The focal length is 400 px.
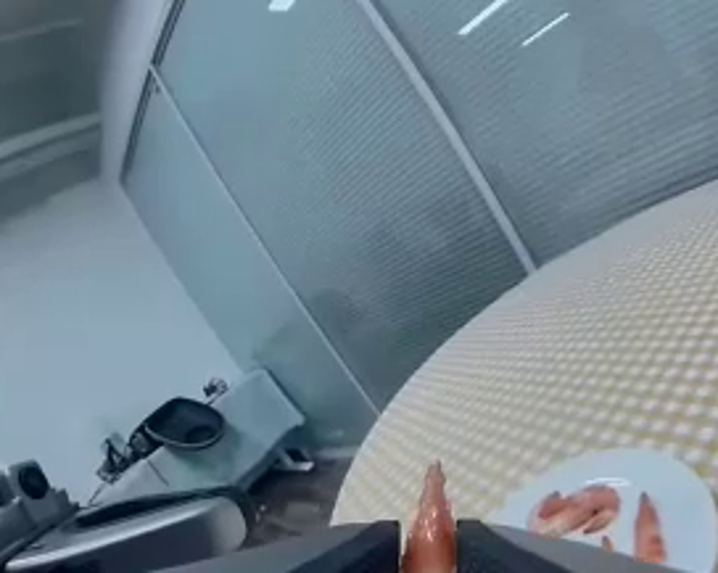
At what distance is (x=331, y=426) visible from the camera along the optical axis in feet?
7.454

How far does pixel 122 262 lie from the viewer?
2553 mm

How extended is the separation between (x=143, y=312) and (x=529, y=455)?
2.708m

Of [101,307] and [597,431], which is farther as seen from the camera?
[101,307]

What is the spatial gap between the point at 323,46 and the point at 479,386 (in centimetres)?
116.8

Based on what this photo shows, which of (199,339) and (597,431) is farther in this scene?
(199,339)

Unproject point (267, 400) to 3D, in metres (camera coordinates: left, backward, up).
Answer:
(0.563, -2.365, -0.678)

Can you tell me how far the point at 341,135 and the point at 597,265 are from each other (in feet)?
3.109

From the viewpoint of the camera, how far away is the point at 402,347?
5.136 ft

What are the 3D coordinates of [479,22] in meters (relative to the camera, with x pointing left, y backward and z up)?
(-0.277, -0.885, 0.669)

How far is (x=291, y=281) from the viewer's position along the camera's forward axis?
1.835m

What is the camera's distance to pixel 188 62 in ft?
5.360

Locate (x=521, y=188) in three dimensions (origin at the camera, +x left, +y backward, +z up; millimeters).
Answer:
(-427, -1002, 269)

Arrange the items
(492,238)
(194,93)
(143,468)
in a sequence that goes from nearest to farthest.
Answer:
(492,238), (194,93), (143,468)

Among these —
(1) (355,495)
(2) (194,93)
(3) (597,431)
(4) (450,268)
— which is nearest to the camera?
(3) (597,431)

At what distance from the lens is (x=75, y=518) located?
6.83 inches

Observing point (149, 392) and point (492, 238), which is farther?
point (149, 392)

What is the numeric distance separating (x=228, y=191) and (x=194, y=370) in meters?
1.298

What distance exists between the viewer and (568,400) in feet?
1.120

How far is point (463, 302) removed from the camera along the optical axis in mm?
1280

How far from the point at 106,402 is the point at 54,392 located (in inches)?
13.54

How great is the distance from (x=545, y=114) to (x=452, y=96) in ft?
0.850

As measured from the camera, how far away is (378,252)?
142.1 cm
